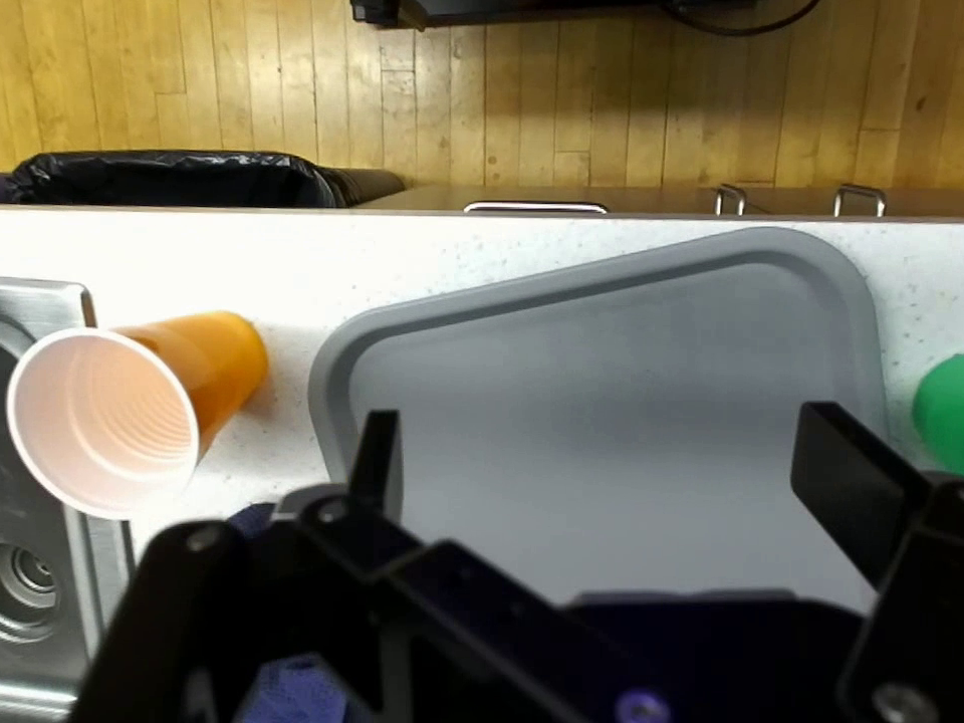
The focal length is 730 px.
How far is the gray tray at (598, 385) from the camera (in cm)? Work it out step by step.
Real size ~ 30.8 cm
Edges: (311, 406), (884, 420)
Apparent size = sqrt((884 - 311)**2 + (420 - 406)**2) = 573 px
Distance from the camera = focal length * real size / apparent size = 730 * 30.8 / 573 = 39.2 cm
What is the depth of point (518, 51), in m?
1.172
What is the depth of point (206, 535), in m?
0.108
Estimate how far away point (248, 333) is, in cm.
42.7
